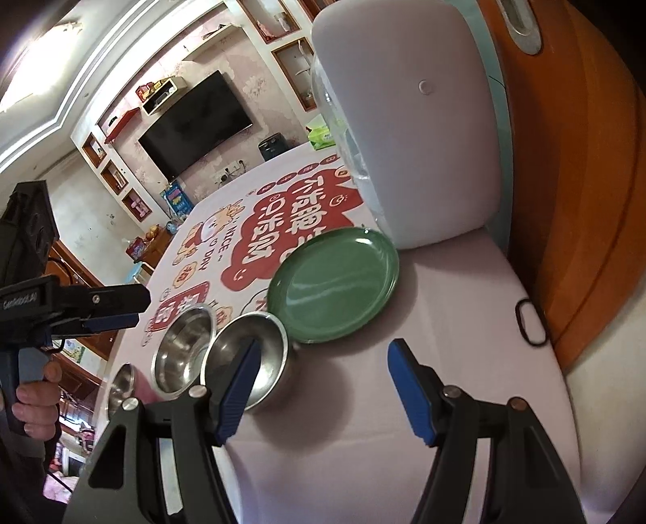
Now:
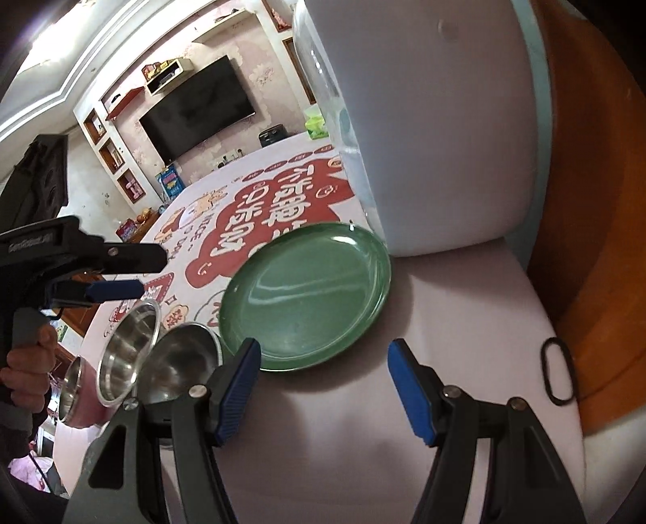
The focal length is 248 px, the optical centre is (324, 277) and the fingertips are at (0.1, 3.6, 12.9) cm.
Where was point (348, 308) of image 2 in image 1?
[367, 294]
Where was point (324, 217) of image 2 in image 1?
[340, 223]
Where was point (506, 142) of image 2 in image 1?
[477, 156]
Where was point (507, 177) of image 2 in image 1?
[480, 181]
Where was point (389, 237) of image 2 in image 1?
[395, 235]
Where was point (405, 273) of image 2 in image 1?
[410, 262]
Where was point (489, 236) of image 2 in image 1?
[473, 226]
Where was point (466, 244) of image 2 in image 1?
[456, 235]
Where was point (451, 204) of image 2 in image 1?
[439, 207]
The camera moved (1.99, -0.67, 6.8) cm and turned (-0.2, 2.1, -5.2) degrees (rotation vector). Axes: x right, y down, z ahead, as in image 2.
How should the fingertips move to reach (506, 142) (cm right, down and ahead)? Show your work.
Same point in image 1: (477, 156)
Lens distortion: too large to triangulate
Depth by eye ~ 11.2 cm
Right of the camera ~ 12.1 cm
Down from the camera ~ -9.1 cm
Offset = (right, down, depth) - fingertips = (12.1, -9.1, 11.2) - (0.1, 3.6, 12.9) = (12.0, -12.7, -1.7) cm
Is that point where the fingertips would close? no
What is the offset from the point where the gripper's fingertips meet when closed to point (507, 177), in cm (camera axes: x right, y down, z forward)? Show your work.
Same point in image 1: (480, 181)
Lens distortion: too large to triangulate
Depth by eye ~ 13.2 cm
Right of the camera ~ 13.3 cm
Down from the camera ~ -7.3 cm
Offset = (right, down, depth) - fingertips = (13.3, -7.3, 13.2) - (0.1, 3.6, 12.9) = (13.2, -10.9, 0.3) cm
Is that point where the fingertips would close? no
